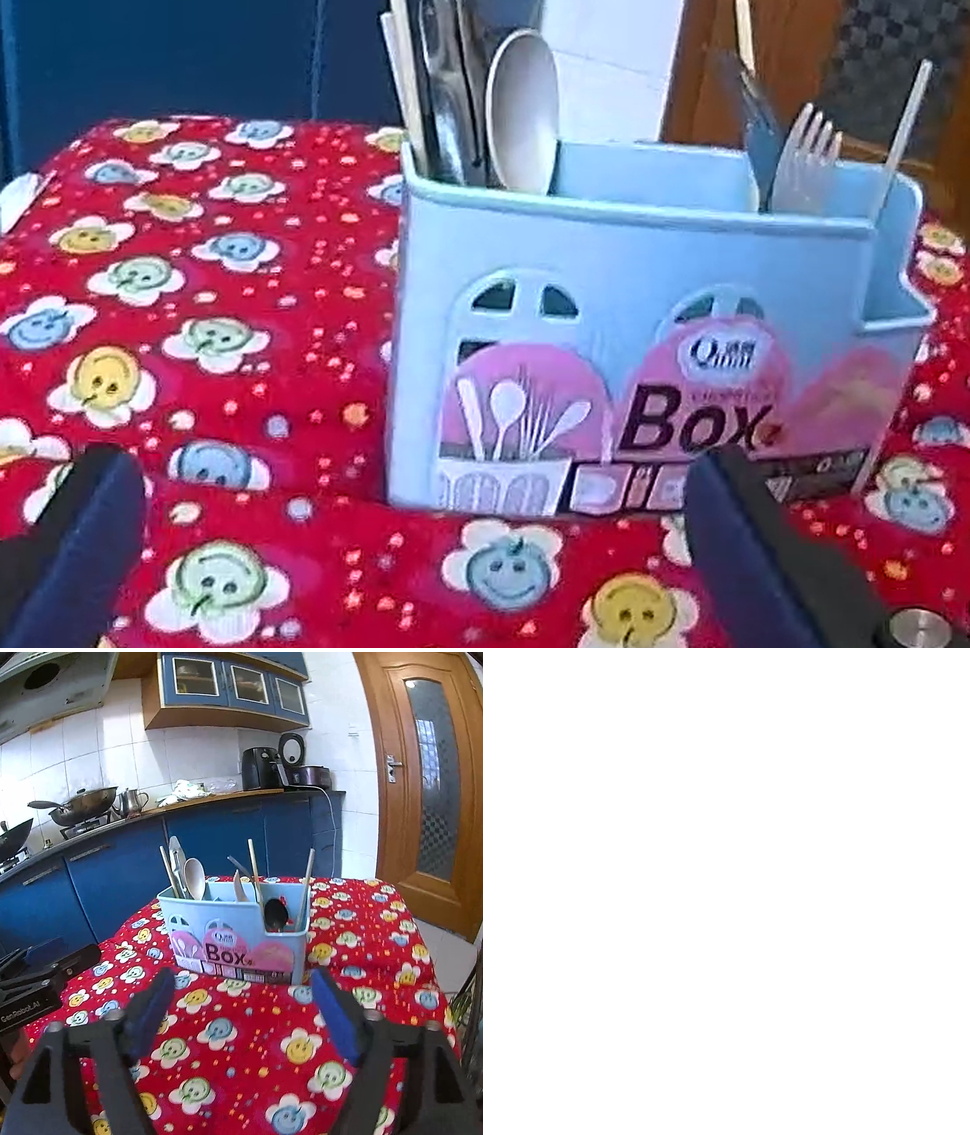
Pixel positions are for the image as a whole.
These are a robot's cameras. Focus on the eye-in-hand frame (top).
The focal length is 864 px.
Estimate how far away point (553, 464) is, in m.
0.266
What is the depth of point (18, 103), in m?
0.697
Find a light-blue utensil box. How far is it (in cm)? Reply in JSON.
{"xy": [652, 332], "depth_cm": 24.9}
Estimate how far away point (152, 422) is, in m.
0.303
